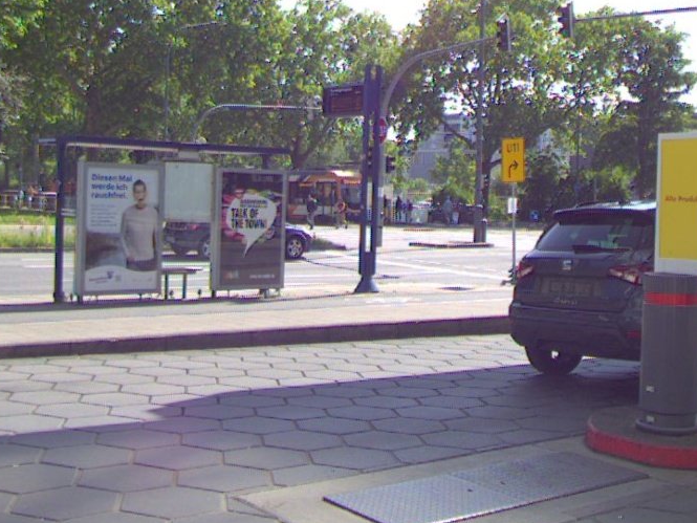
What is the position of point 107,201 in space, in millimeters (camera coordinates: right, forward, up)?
(-3532, 14978, 848)

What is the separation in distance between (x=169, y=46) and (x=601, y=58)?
3190 cm

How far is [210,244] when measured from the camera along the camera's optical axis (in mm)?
16153

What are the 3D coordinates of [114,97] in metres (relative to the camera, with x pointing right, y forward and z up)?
(-14.02, 61.08, 9.41)

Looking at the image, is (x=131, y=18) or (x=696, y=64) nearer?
(x=131, y=18)

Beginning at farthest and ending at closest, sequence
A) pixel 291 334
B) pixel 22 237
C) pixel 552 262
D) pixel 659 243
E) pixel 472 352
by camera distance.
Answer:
pixel 22 237 > pixel 291 334 > pixel 472 352 > pixel 552 262 > pixel 659 243

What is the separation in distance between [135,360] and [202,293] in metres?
6.40

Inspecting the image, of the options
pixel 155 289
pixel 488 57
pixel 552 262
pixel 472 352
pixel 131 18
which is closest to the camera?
pixel 552 262

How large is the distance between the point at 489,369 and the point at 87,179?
7895mm

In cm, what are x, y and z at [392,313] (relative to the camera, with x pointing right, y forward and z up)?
(50, 1205, -57)

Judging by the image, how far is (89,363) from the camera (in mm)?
8656

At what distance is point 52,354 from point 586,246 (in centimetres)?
462

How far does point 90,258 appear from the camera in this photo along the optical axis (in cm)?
1489

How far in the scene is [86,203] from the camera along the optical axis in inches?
584

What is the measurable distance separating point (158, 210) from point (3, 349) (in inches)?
258

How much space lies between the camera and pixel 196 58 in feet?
191

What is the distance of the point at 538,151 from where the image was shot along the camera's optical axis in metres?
78.1

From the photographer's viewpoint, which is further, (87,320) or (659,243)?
(87,320)

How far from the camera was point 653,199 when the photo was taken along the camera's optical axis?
649 centimetres

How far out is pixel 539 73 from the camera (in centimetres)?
7098

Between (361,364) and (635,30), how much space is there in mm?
66015

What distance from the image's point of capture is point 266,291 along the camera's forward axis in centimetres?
1563

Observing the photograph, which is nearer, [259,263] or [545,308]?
[545,308]
